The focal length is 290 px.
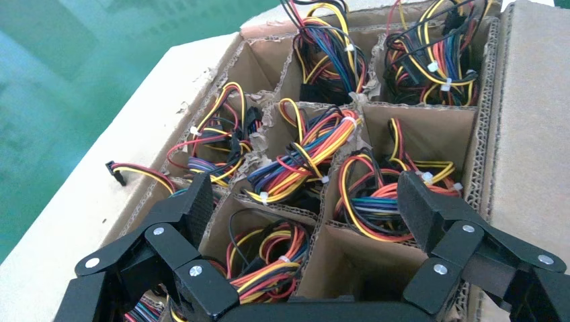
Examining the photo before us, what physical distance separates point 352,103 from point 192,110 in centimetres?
16.1

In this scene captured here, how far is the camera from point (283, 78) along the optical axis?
0.920ft

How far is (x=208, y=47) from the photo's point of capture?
349mm

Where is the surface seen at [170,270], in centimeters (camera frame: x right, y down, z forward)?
(-3.5, 3.3, 8.9)

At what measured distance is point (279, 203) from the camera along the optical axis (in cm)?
21.3

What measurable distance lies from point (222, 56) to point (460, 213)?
0.938ft

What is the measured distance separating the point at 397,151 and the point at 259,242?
126 mm

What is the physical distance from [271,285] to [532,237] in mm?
132

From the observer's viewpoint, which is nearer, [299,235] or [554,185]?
[554,185]

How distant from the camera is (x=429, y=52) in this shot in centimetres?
18.7

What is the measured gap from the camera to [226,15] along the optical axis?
2340mm

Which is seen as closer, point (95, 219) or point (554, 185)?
point (554, 185)

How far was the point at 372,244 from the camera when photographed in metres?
0.184

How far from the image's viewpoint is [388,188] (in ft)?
0.575

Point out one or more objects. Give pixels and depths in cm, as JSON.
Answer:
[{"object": "cardboard divider", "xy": [339, 231], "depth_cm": 18.8}]

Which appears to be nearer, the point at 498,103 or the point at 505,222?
the point at 505,222

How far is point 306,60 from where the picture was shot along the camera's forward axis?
12.12 inches

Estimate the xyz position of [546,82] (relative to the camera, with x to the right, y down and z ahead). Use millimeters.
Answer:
(158, -50, 176)
